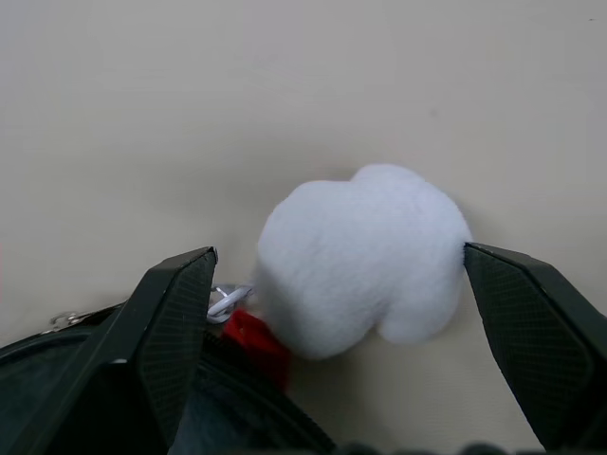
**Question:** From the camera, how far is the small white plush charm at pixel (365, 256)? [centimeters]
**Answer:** 9.2 cm.

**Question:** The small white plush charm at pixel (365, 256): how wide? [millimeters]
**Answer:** 41 mm.

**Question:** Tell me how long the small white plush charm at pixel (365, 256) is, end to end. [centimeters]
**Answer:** 6.1 cm.

